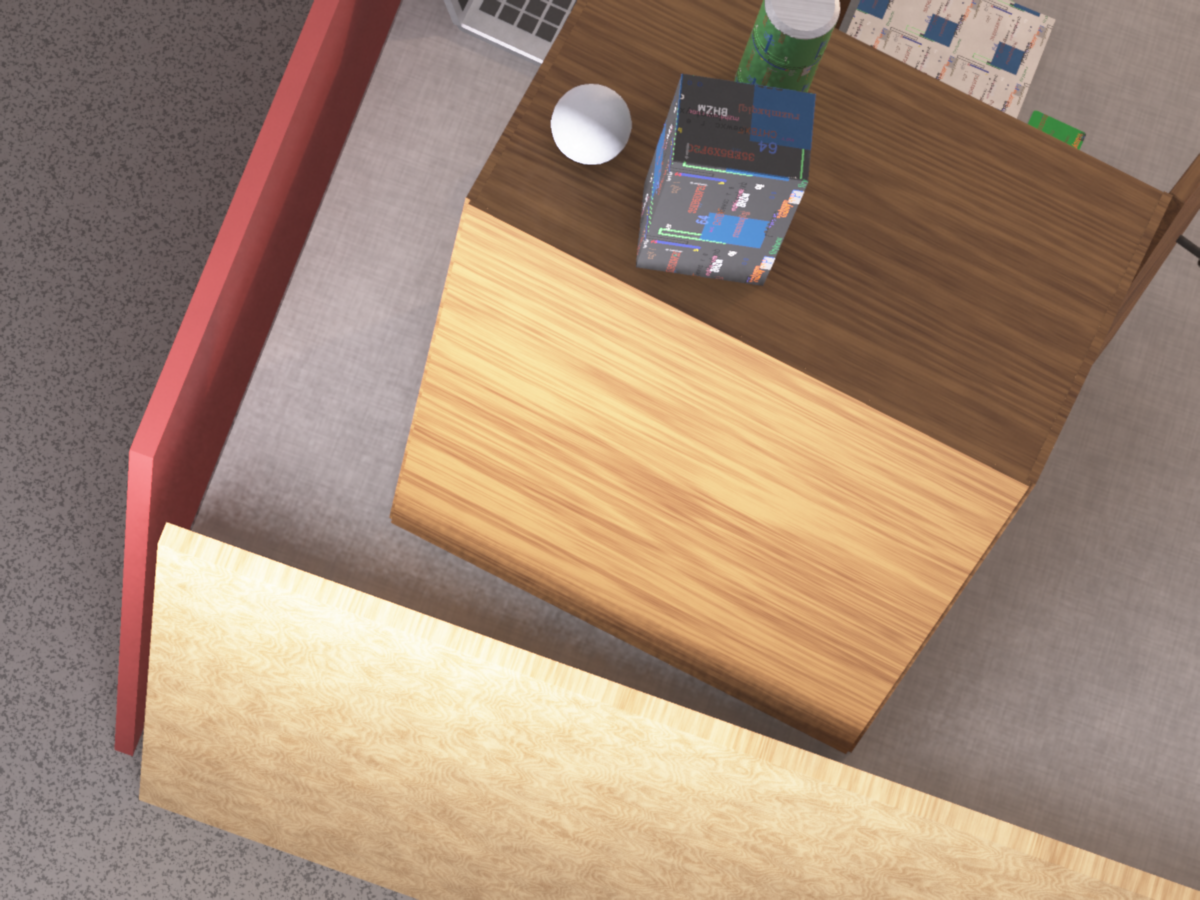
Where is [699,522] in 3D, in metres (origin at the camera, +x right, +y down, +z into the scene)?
(0.079, 0.057, 2.948)

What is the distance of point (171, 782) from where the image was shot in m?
3.735

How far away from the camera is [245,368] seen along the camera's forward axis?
3570 mm

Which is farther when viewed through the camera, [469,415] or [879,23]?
[879,23]

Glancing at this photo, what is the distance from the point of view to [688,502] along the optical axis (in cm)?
292.4

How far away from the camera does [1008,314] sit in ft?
8.777

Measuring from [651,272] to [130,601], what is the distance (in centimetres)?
92.3

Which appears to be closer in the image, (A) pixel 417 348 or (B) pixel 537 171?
(B) pixel 537 171

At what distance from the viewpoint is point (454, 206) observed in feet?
11.074

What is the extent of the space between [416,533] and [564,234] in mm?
655

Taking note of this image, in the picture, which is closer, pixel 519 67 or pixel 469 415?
pixel 469 415

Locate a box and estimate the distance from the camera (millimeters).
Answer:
[725,179], 2505 millimeters

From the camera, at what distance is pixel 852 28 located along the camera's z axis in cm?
348.4

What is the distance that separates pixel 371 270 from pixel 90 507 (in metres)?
0.717

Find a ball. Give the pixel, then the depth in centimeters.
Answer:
(591, 124), 262.5 centimeters

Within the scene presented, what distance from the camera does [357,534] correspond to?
3249mm

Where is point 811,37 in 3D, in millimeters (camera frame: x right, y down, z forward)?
(146, -285, 2586)

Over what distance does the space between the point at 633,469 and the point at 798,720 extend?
39.8cm

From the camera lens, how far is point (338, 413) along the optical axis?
10.786 feet
